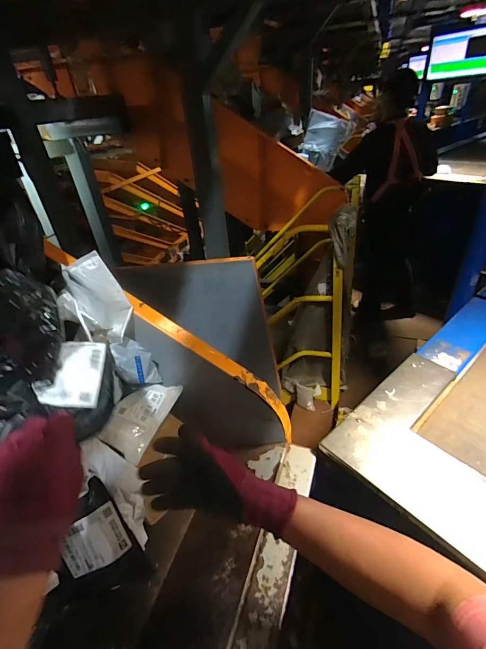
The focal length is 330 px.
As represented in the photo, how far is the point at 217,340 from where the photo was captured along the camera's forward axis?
1621mm

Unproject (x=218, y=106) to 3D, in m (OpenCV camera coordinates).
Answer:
(-0.135, -1.220, 1.851)

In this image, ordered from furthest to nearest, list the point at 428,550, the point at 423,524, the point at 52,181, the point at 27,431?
the point at 52,181
the point at 423,524
the point at 428,550
the point at 27,431

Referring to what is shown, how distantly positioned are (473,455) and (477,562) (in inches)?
8.19

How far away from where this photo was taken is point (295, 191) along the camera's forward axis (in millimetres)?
2122

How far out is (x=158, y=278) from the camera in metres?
1.496

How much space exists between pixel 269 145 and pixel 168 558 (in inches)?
81.81

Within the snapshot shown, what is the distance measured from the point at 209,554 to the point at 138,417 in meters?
0.288

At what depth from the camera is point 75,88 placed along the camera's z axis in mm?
1867

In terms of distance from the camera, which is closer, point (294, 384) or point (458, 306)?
point (458, 306)

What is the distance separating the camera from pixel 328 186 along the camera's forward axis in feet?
6.481

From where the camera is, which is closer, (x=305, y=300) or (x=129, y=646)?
(x=129, y=646)

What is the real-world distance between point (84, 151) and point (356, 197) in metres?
1.930

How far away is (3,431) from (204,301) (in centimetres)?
119.6

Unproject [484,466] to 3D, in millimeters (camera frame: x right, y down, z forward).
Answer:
(457, 267, 624)

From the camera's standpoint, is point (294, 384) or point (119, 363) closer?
point (119, 363)

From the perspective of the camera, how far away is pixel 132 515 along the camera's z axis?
0.555m

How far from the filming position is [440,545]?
1.722 feet

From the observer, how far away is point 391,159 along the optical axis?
6.422 ft

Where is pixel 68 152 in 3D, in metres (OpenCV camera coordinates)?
(-1.211, -1.193, 2.289)

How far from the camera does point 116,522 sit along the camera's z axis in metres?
0.515

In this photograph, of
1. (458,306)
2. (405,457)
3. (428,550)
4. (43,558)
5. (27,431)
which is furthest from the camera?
(458,306)

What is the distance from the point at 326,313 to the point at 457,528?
1.073m
